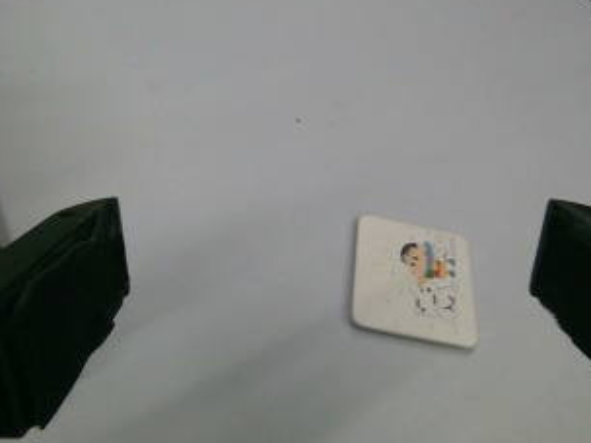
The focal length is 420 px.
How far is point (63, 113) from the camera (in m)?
0.21
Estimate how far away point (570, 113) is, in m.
0.30
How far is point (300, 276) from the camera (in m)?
0.19
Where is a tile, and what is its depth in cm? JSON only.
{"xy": [415, 280], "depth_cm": 19.2}
